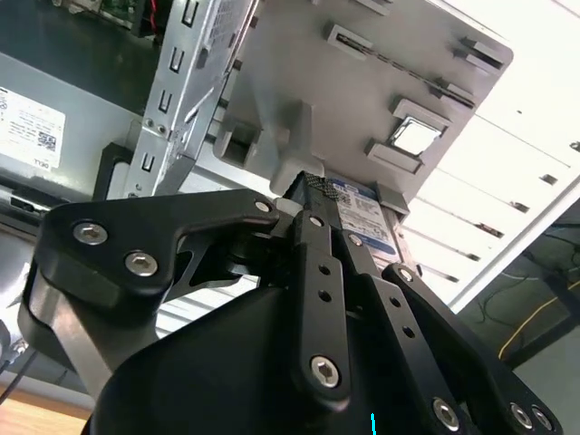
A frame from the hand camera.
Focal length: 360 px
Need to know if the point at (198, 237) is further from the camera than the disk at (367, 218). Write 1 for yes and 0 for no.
0
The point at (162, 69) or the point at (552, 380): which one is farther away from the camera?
point at (552, 380)
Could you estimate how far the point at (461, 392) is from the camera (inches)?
4
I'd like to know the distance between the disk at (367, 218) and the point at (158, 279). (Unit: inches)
11
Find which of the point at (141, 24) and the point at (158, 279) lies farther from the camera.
point at (141, 24)
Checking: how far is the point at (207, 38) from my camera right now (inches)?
7
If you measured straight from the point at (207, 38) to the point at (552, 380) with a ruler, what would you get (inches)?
80
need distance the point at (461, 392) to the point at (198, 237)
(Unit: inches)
3
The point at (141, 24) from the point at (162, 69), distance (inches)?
1
